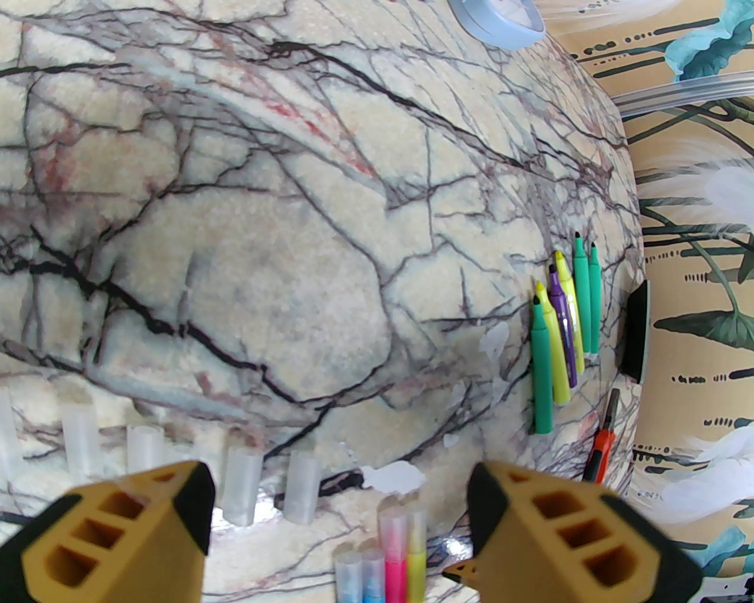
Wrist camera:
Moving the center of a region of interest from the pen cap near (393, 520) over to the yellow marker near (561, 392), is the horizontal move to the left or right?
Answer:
right
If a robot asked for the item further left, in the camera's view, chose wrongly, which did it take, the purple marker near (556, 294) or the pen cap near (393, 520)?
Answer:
the purple marker
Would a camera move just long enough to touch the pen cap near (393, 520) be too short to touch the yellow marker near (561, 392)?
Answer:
yes
